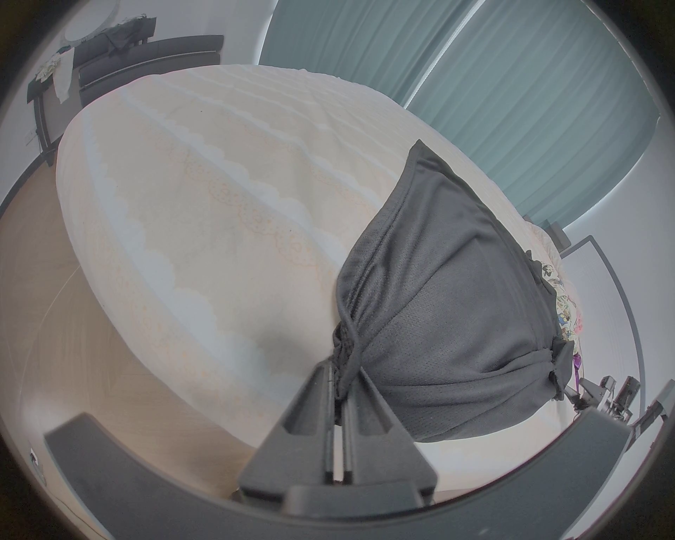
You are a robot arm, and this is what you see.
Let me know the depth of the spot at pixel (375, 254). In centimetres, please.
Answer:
12.2 centimetres
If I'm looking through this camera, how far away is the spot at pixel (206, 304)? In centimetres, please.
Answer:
6.9 centimetres
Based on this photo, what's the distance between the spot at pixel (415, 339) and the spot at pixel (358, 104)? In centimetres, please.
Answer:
55.6 centimetres
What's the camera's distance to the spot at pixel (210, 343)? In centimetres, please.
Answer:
6.3 centimetres
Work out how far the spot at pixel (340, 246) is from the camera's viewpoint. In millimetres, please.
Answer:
114 millimetres
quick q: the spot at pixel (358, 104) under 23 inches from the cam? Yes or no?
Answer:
yes
